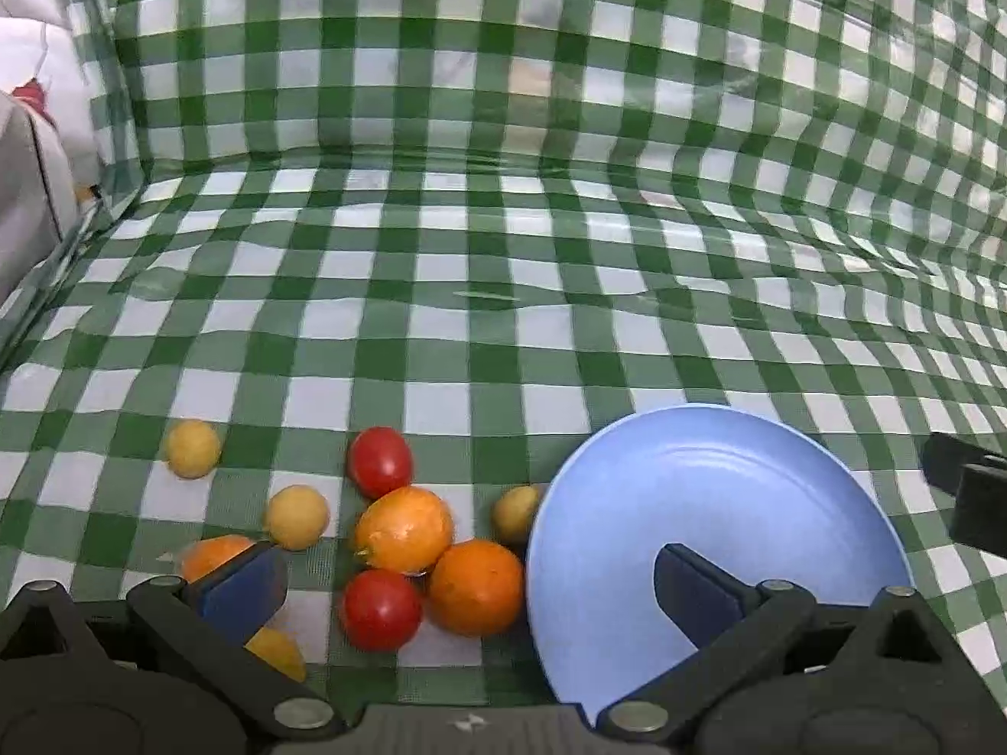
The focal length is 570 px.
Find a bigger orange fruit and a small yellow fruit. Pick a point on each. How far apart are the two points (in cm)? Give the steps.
Bigger orange fruit: at (479, 575), depth ≈ 20.7 cm
Small yellow fruit: at (296, 516), depth ≈ 22.4 cm
Offset across the image ≈ 7.7 cm
Depth offset = 22.4 - 20.7 = 1.7 cm
Total distance = √(offset across the image² + depth offset²) = √(7.7² + 1.7²) = 7.9 cm
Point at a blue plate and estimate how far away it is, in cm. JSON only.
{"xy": [725, 481], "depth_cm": 27.0}
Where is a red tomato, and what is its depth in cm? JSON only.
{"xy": [381, 606], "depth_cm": 19.8}
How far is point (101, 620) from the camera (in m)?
0.075
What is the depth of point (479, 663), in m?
0.212
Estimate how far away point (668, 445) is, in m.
0.273
